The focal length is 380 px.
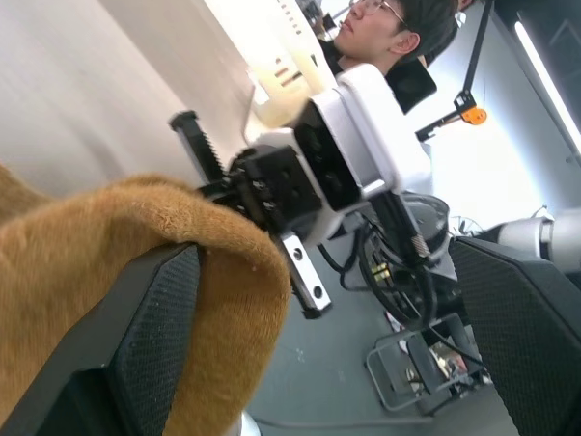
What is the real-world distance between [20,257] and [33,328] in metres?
0.018

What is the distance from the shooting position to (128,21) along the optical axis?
28.1 centimetres

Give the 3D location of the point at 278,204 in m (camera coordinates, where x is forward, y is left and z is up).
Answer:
(0.149, 0.005, 0.005)

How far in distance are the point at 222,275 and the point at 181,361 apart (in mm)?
27

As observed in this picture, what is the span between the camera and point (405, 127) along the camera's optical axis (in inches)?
5.45

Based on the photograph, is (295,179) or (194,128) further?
(194,128)

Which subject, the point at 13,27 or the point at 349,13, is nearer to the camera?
the point at 13,27

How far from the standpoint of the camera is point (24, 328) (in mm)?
86

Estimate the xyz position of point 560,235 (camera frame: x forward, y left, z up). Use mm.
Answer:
(314, -225, -15)

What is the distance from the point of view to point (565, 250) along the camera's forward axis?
1.003 feet

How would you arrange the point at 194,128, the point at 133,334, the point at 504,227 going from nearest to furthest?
the point at 133,334 → the point at 194,128 → the point at 504,227

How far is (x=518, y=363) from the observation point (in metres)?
0.071

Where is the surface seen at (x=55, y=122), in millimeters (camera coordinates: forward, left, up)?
(174, 109, 44)

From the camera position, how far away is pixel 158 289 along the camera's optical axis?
2.82 inches

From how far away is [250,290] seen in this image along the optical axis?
0.355 ft

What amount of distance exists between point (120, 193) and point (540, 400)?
0.096m

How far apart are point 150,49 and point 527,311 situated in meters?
0.306

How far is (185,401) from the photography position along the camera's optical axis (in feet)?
0.337

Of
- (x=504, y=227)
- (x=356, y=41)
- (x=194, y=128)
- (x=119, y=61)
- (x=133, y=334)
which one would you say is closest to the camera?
(x=133, y=334)

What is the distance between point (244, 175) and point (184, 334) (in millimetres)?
77

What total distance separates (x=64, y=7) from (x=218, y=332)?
8.77 inches

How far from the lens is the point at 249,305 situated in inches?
4.25

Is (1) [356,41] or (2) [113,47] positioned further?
(1) [356,41]
